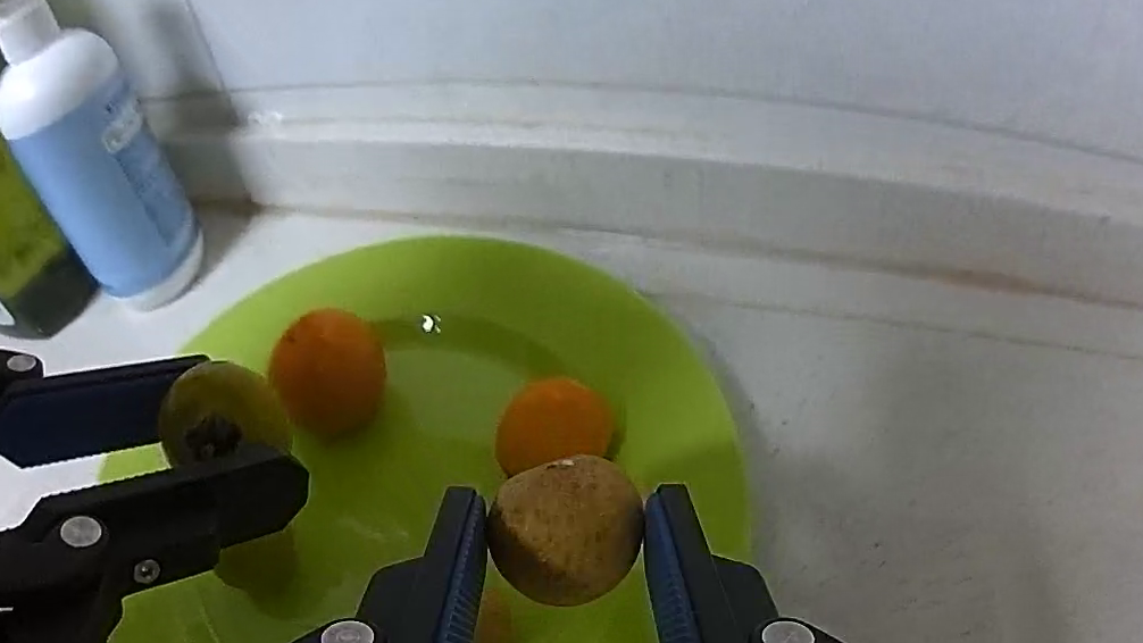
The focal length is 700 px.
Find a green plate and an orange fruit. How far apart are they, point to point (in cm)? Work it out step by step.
Green plate: pixel (475, 317), depth ≈ 25.0 cm
Orange fruit: pixel (330, 358), depth ≈ 21.3 cm
Offset in the image plane ≈ 4.4 cm
Depth offset = 25.0 - 21.3 = 3.7 cm
Straight-line distance = √(offset in the image plane² + depth offset²) = √(4.4² + 3.7²) = 5.7 cm
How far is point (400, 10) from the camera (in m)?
0.249
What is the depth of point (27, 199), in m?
0.258
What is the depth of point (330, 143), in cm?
29.3
